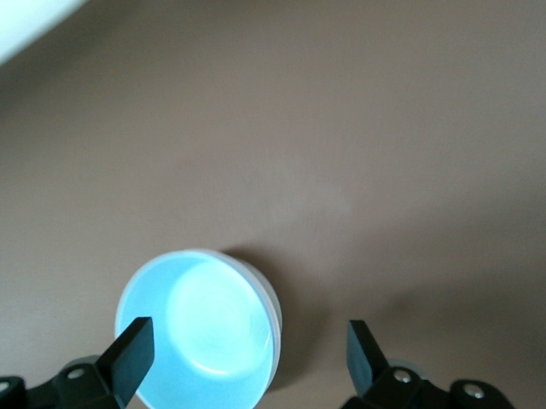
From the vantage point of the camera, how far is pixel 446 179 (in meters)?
0.240

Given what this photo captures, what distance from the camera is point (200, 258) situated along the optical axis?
10.55 inches

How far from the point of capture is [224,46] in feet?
0.970

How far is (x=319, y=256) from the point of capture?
264mm

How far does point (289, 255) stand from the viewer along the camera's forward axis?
0.271m

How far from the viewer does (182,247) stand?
300 mm

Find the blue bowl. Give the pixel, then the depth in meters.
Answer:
[200, 342], 0.273 meters

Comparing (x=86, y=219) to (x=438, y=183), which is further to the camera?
(x=86, y=219)

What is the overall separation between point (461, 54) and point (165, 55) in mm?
254

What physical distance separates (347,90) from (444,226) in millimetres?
128

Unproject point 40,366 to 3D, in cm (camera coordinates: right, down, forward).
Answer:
(-24.6, 16.9, 34.3)

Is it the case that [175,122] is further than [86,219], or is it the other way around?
[86,219]

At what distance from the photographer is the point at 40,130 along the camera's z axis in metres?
0.356

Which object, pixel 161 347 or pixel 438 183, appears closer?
pixel 438 183

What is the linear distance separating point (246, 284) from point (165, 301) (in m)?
0.072

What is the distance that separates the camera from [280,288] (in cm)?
27.2

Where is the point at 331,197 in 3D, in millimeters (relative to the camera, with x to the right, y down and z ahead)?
(45, -7, 263)

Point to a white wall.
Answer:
[275,309]

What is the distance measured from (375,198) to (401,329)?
10.0cm
